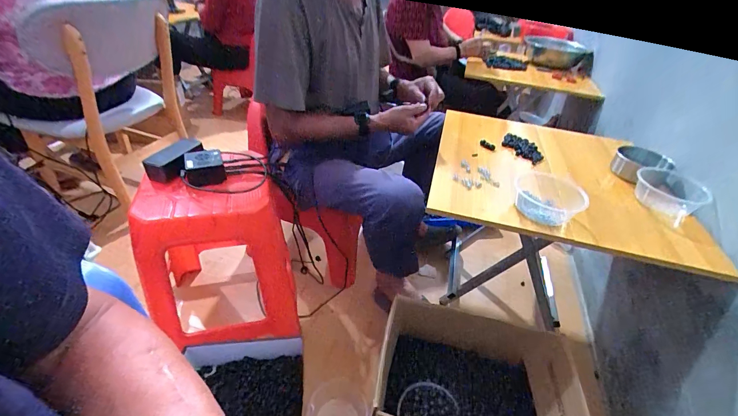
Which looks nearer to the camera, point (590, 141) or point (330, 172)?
point (330, 172)

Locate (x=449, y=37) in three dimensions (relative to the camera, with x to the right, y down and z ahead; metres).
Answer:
(0.416, -0.876, 1.793)

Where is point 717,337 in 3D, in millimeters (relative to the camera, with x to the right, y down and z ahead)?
(686, 254, 687)

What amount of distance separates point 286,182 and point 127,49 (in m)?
0.79

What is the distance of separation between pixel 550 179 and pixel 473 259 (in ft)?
2.09

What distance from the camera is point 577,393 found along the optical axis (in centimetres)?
75.6

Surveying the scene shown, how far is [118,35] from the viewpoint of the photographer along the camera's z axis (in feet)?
3.94

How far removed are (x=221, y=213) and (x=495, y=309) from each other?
0.98m

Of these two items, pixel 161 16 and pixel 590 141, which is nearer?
pixel 590 141

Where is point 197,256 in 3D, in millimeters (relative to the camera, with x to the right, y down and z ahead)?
(-589, 166, 1197)

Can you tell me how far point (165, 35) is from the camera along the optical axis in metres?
1.38

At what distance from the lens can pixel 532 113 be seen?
2.00 meters

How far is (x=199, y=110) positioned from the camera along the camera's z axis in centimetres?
256.1

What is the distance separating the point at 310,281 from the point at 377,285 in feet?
0.79

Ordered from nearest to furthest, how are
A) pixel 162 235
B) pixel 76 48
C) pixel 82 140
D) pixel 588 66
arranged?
pixel 162 235 < pixel 76 48 < pixel 82 140 < pixel 588 66

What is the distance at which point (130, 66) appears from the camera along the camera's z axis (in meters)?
1.28

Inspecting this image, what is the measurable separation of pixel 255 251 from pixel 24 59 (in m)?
1.01

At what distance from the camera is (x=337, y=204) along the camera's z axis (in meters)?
0.96

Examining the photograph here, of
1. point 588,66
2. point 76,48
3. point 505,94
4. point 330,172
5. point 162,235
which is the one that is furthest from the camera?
point 505,94

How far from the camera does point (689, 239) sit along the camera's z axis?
74.7cm

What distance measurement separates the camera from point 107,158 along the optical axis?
1347 millimetres

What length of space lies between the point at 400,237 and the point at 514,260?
1.143 feet

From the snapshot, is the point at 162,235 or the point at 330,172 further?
the point at 330,172
